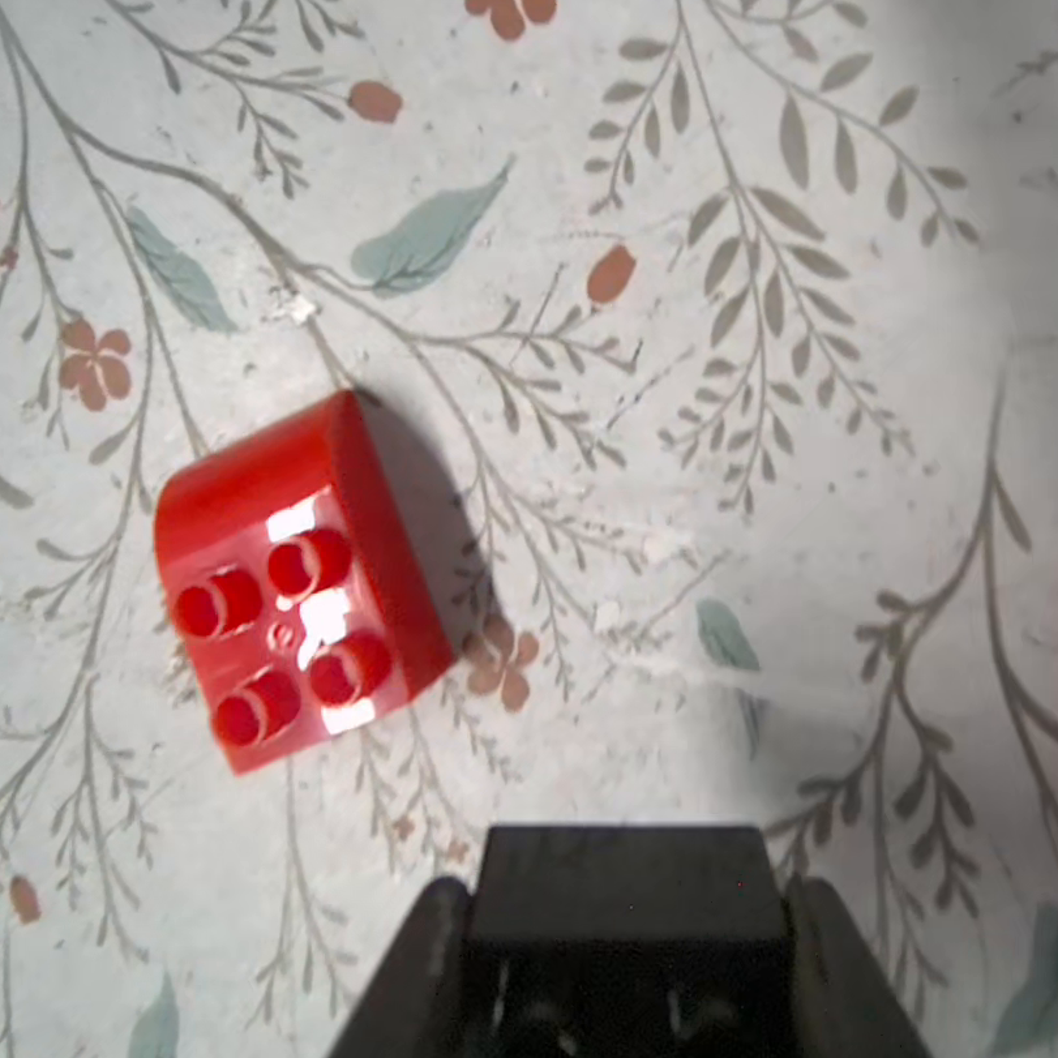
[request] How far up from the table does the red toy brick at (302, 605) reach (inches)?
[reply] About 0.9 in
